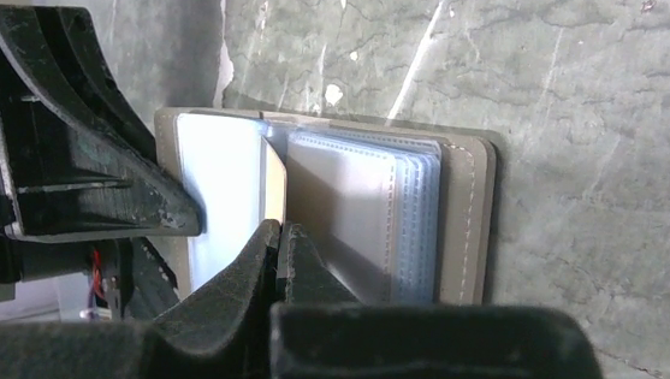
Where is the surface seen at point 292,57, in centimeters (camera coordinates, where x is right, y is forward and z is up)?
(-1.5, 18.2, 4.7)

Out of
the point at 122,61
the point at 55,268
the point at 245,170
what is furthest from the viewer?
the point at 55,268

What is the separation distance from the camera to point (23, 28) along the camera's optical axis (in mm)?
202

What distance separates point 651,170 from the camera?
0.310ft

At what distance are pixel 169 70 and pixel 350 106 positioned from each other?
0.531 feet

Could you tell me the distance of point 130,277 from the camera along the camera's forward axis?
384mm

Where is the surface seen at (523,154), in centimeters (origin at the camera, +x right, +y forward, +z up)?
(4.0, 11.4, 0.8)

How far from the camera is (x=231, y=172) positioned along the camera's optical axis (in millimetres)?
199

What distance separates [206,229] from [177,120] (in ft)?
0.159

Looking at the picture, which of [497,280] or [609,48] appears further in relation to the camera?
[497,280]

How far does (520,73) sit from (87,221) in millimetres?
187

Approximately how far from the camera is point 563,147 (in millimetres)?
107

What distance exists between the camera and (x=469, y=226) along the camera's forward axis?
0.123m

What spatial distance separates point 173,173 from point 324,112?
9.2 centimetres

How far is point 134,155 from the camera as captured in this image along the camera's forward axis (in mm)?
212

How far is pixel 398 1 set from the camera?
0.139 m

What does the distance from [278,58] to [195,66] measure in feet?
0.261

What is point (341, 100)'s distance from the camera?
0.536 feet

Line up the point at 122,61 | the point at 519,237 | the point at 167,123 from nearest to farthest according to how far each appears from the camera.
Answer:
the point at 519,237
the point at 167,123
the point at 122,61

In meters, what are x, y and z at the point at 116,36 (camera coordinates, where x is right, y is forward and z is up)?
(-0.159, 0.365, 0.111)

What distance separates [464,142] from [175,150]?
146 millimetres

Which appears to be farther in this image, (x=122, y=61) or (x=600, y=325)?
(x=122, y=61)
